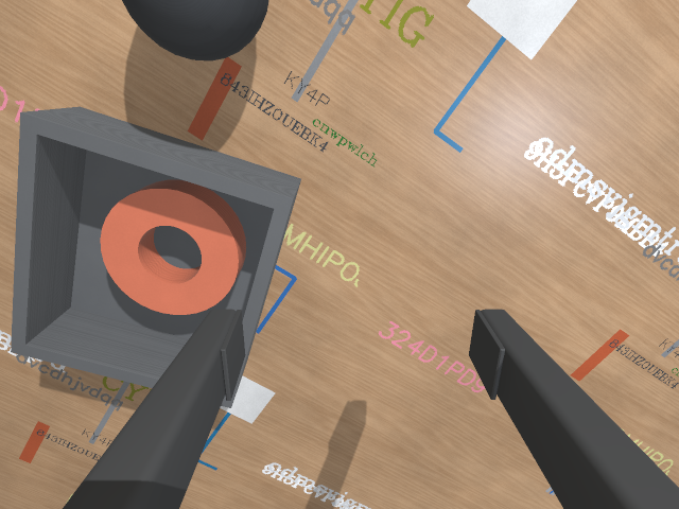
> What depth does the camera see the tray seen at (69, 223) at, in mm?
217 mm
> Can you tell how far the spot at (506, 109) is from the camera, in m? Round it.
0.21 m
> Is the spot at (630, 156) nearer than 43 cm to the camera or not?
Yes
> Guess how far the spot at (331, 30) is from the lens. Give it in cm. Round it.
19 cm
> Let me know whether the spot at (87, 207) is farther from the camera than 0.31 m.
No
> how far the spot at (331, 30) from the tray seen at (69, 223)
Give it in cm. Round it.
16 cm
